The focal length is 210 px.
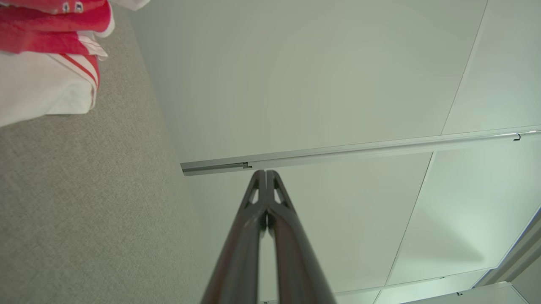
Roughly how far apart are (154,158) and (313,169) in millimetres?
620

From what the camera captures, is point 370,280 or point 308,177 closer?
point 308,177

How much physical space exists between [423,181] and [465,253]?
84.8cm

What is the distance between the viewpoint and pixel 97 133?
0.20 m

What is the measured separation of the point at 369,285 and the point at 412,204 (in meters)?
0.71

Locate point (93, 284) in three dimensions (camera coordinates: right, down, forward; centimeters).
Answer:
(-15.4, 10.8, 17.3)

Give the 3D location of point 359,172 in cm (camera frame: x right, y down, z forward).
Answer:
(37.0, 4.5, 85.4)

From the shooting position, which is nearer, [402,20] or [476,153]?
[402,20]

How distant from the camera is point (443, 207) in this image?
101.6 centimetres

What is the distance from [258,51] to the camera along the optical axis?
1.911 feet

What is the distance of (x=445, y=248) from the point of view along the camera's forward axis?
121.1 centimetres

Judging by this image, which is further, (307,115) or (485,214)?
(485,214)

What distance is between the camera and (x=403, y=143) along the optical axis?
0.79 metres

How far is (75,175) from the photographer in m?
0.17

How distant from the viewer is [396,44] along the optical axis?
0.60 m

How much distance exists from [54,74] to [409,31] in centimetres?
78.7

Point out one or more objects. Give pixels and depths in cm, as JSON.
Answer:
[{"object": "garment", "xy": [42, 80], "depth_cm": 13.3}, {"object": "wall", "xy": [317, 76], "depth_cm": 63.3}, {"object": "rail", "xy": [351, 148], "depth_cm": 78.5}]

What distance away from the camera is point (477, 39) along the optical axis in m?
0.61
